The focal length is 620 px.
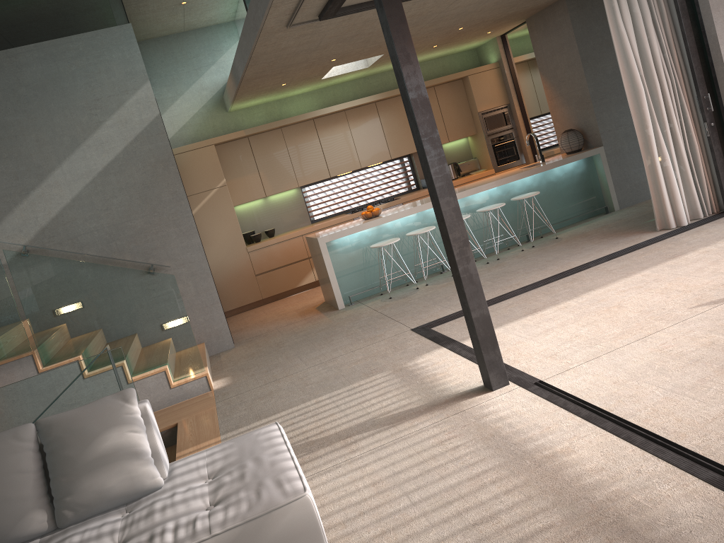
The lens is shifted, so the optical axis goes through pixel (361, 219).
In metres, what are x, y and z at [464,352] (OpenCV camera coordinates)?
(0.78, 1.01, 4.74)

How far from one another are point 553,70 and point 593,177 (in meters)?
1.66

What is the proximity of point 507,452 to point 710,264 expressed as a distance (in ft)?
10.0

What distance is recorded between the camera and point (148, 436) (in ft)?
10.2

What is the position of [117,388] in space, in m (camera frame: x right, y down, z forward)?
(-1.40, 0.97, 3.59)

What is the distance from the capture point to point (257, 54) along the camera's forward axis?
20.8ft

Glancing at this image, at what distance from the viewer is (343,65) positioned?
9251 millimetres

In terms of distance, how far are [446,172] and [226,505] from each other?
220cm

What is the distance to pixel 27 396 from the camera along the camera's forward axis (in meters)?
3.47

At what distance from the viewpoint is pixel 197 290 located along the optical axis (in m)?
7.05

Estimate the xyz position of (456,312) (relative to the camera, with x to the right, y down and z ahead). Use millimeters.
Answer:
(888, 882, 5876)

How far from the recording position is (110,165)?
22.3 ft

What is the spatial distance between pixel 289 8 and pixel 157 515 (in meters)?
3.78

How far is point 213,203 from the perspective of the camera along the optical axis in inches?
358

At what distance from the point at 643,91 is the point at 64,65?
6099mm

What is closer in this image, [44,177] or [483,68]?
[44,177]

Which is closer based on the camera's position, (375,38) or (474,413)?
(474,413)

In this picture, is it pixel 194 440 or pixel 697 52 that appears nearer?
pixel 194 440

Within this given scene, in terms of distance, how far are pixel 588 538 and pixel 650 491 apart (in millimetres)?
367

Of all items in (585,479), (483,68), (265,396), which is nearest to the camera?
(585,479)

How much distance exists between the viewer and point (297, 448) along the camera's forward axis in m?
3.92

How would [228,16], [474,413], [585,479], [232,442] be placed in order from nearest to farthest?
[585,479] → [232,442] → [474,413] → [228,16]

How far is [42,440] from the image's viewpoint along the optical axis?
292 cm
